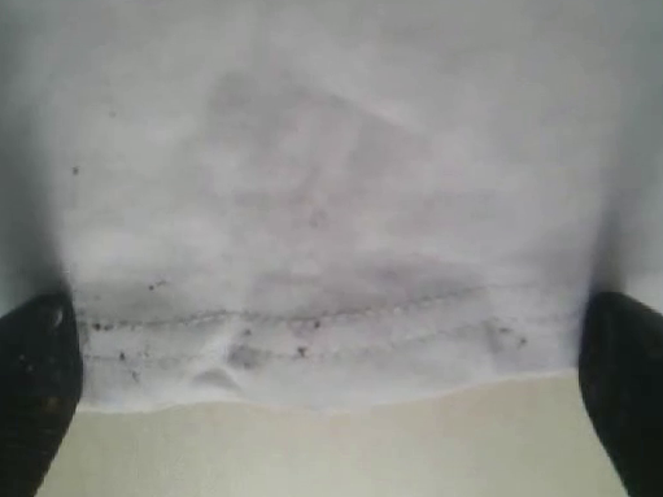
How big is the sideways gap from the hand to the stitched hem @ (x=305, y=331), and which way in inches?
In the left-right direction, the stitched hem @ (x=305, y=331) is displaced from the claw by 0.2 inches left.
